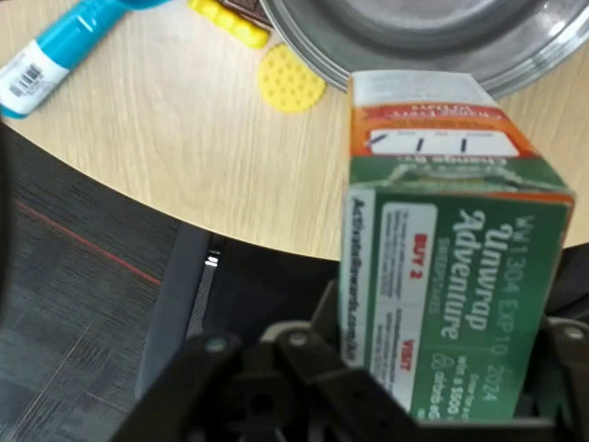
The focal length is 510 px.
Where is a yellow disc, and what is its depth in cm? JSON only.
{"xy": [291, 85], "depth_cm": 35.7}
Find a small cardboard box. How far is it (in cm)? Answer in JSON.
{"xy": [461, 200], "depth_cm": 10.8}
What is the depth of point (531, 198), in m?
0.108
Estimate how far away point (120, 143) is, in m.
0.371
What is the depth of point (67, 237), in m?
1.225
